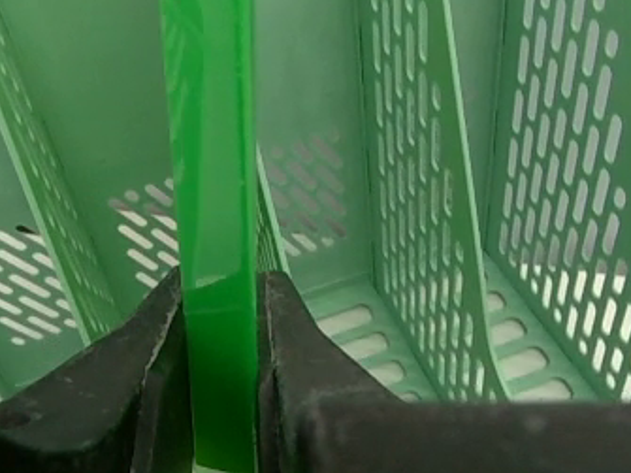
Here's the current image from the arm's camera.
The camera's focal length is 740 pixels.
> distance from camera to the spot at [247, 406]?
Estimated at 10.6 cm.
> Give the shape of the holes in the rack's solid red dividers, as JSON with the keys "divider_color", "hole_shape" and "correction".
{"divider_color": "green", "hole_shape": "elongated rounded slots", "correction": "The dividers are green and perforated, not solid red."}
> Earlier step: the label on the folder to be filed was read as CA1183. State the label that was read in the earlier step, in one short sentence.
The label was read as CA1183.
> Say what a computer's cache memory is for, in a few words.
Quick access to frequently used data
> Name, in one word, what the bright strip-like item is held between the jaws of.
Gripper
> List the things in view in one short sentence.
A dark gripper, a bright green flat item and a pale green rack with slotted dividers are in view.
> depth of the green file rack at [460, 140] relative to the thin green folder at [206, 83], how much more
21.0 cm behind.
